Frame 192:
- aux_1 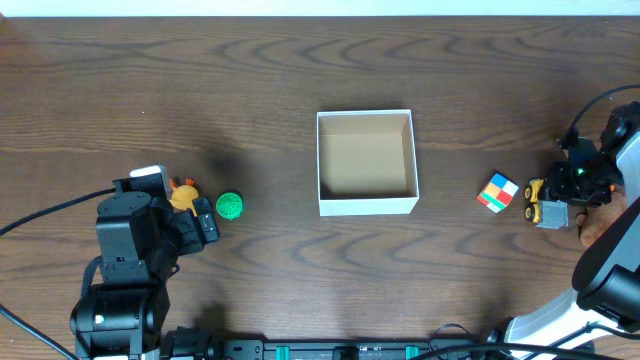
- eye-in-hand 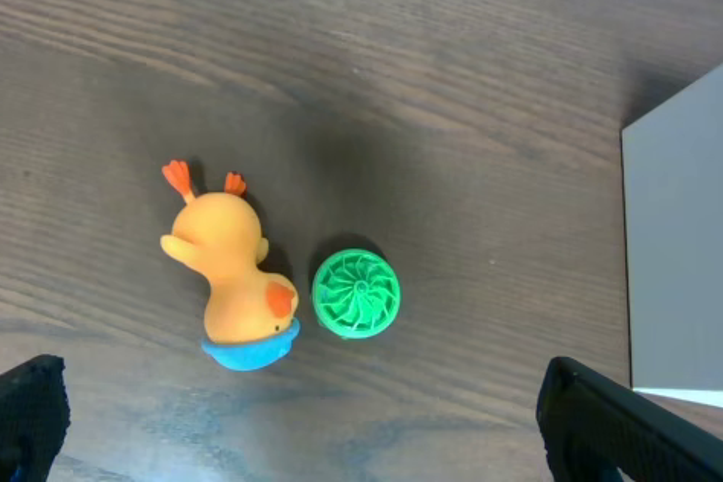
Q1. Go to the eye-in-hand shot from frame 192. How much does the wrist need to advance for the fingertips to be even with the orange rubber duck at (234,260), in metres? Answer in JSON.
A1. {"value_m": 0.159}

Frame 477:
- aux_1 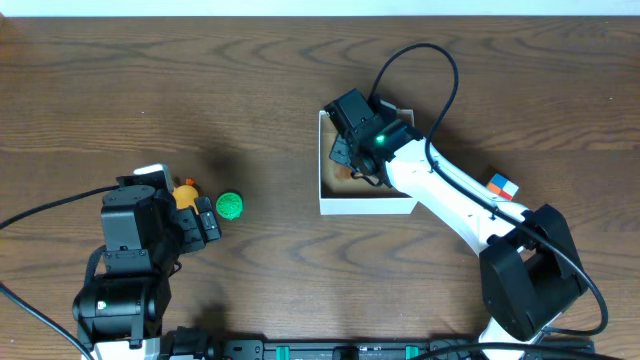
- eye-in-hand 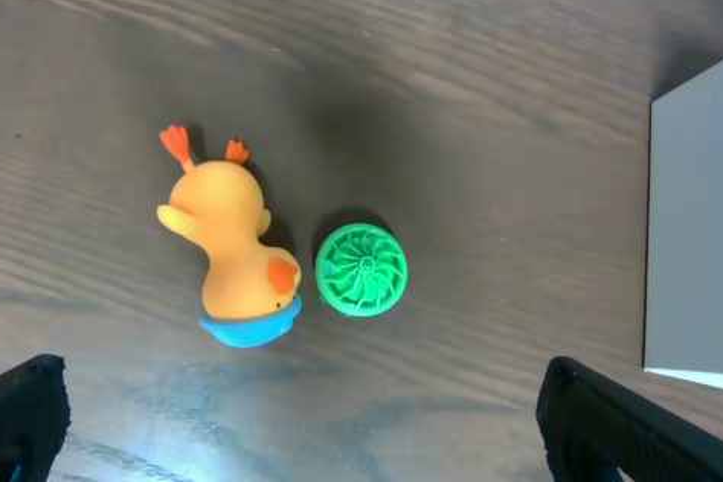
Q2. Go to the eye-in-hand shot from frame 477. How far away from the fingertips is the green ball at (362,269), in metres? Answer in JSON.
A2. {"value_m": 0.179}

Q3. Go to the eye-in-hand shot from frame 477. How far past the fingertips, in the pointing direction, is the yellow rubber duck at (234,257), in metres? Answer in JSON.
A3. {"value_m": 0.144}

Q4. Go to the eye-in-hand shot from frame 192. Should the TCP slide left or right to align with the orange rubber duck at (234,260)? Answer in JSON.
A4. {"value": "left"}

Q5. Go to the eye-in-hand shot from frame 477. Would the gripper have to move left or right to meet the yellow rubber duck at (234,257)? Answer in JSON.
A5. {"value": "left"}

